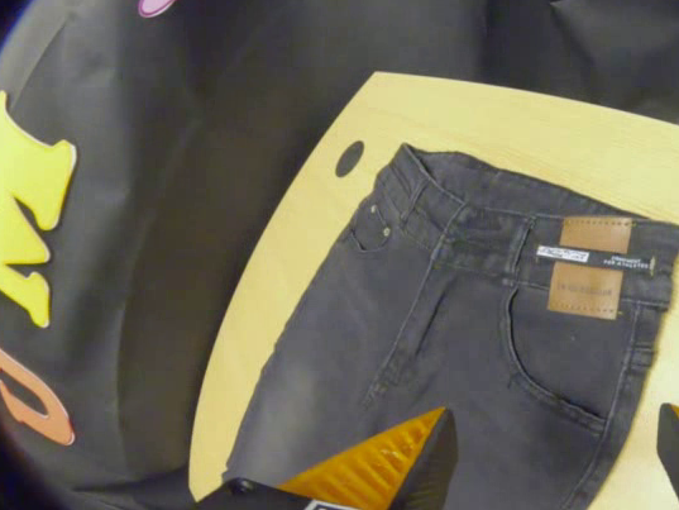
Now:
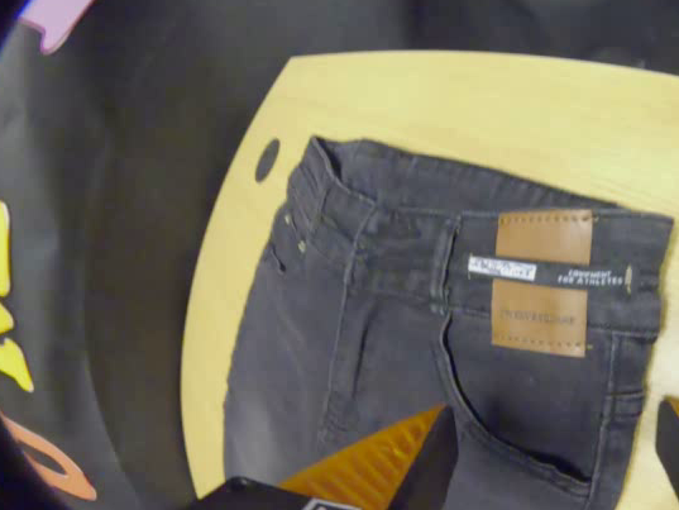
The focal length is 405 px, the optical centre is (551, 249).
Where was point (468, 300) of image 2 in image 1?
[533, 276]
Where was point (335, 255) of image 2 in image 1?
[425, 238]
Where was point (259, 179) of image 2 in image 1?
[340, 173]
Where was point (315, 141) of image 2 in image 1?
[406, 148]
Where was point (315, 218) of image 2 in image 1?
[406, 209]
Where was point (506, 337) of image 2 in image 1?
[558, 304]
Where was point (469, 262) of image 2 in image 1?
[538, 249]
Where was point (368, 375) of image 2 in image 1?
[435, 334]
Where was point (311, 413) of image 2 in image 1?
[367, 369]
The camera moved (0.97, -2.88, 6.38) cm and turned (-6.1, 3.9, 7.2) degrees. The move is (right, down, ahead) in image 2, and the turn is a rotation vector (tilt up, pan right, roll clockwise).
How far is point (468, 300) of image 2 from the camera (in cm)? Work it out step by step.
Match in image 1: (533, 276)
Lens distortion: too large to triangulate
Estimated depth: about 16.7 cm
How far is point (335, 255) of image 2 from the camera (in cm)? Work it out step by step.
Match in image 1: (425, 238)
Lens distortion: too large to triangulate
Estimated depth: about 21.5 cm
